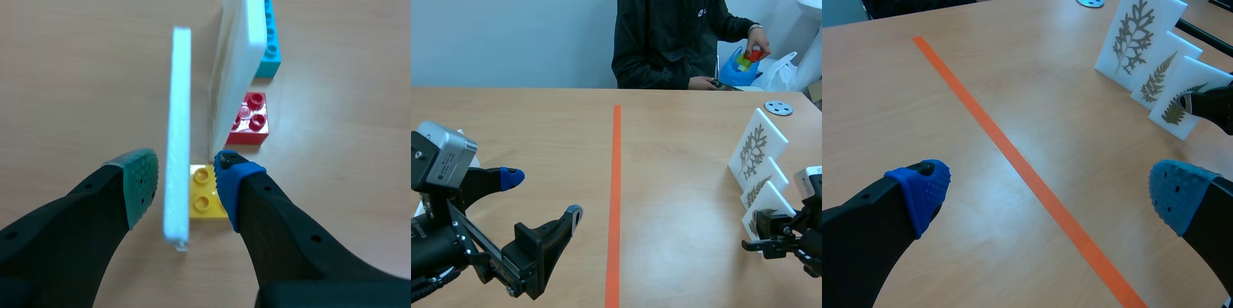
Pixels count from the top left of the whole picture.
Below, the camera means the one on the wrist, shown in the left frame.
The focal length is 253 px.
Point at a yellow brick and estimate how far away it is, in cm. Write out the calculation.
Pixel: (204, 196)
Opposite edges: (208, 164), (208, 218)
Apparent size = 218 - 164 = 54 px
Actual size ≈ 3.4 cm
Distance from the camera = focal length · actual size / apparent size = 253 · 3.4 / 54 = 15.9 cm
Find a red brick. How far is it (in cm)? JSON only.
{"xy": [250, 118], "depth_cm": 17.1}
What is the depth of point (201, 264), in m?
0.157
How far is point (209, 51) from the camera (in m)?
0.214
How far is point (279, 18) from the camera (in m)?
0.228
